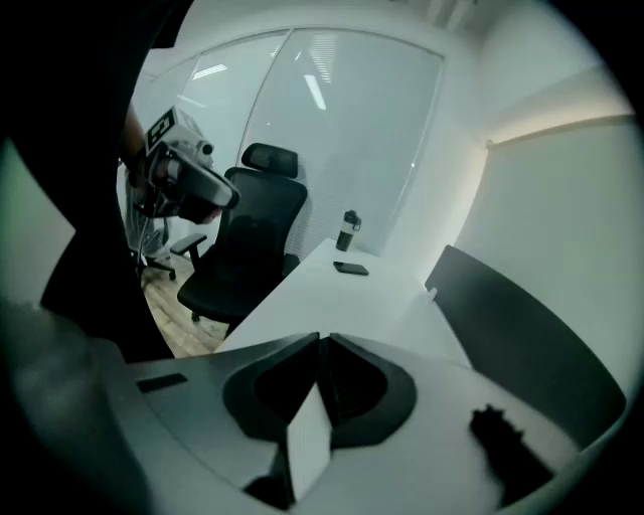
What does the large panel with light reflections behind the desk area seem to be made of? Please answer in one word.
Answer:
Glass
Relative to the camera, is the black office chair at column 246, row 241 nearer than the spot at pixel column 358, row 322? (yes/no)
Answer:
No.
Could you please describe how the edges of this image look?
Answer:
Dark and curved, like a fisheye view
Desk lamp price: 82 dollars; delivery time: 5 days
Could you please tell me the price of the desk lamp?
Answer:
82 dollars
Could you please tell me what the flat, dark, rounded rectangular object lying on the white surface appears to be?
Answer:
A smartphone
